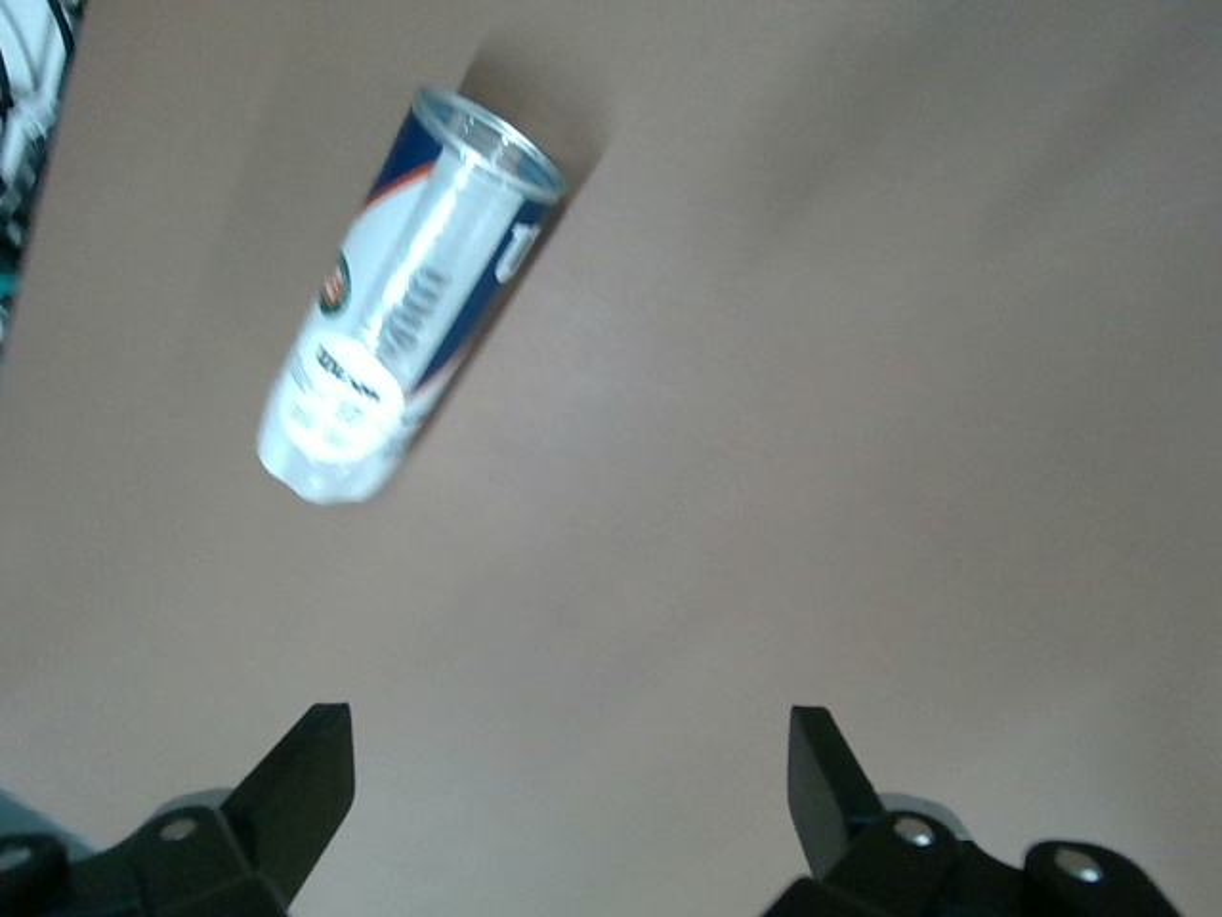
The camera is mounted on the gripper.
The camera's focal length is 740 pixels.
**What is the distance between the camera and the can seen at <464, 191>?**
11.9 in

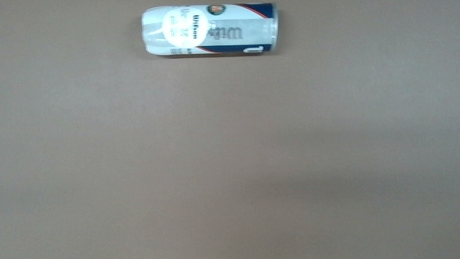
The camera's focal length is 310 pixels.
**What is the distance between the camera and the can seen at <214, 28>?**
18.7 in

